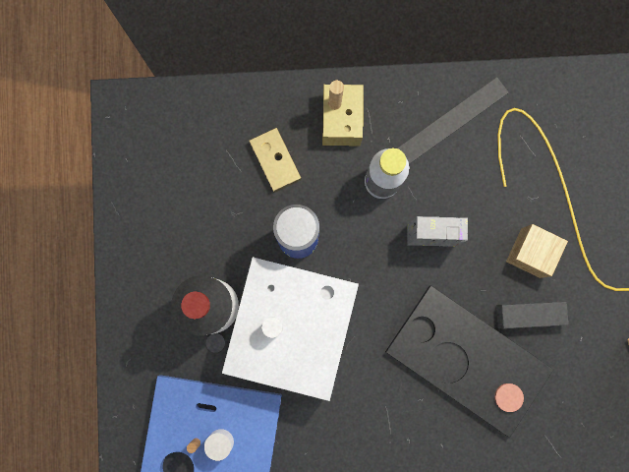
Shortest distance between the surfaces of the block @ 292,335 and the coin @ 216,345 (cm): 1.2 centimetres
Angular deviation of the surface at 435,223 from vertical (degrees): 90°
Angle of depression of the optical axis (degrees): 84°
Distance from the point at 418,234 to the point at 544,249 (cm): 16.9 centimetres
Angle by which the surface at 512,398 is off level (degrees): 0°
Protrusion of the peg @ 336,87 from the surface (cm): 6.9 centimetres
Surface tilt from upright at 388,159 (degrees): 90°
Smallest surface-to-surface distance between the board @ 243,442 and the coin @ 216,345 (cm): 3.9 centimetres
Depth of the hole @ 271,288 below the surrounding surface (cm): 1.1 centimetres
